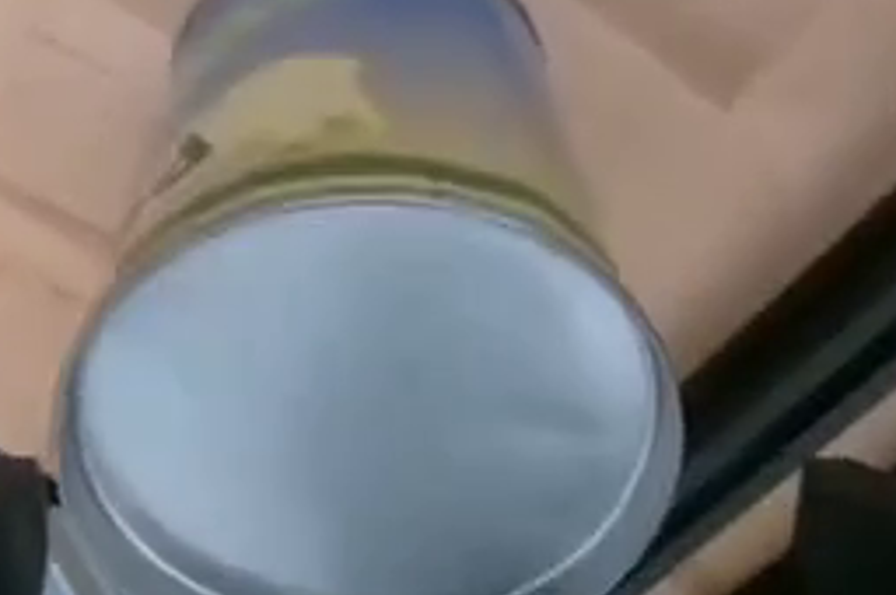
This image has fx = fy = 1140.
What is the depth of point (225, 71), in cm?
14.3
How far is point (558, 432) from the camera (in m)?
0.11
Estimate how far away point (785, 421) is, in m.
0.21
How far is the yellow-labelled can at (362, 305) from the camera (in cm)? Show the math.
Real span ≈ 5.5 cm
Edge pixels: (57, 427), (578, 220)
Apparent span = √((578 - 57)² + (427 - 220)²) = 561 px
Distance = focal length · real span / apparent span = 1140 · 5.5 / 561 = 11.2 cm
